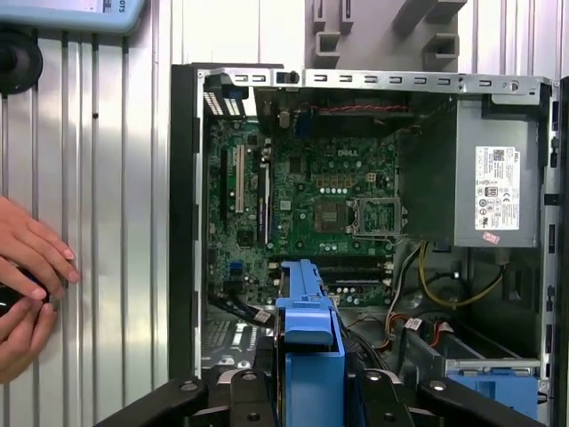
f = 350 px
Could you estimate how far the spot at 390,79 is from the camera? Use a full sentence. Seen from the camera, the spot at 390,79 lies at a depth of 12.1 inches.
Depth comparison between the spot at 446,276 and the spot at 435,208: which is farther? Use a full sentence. As for the spot at 446,276 and the spot at 435,208, the farther away is the spot at 446,276.
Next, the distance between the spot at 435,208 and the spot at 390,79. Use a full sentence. The actual distance between the spot at 435,208 and the spot at 390,79 is close to 5.6 inches.
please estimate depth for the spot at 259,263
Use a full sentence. In camera coordinates, the spot at 259,263 has a depth of 18.3 inches.
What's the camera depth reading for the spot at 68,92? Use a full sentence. From where the picture was taken, the spot at 68,92 is about 18.6 inches away.
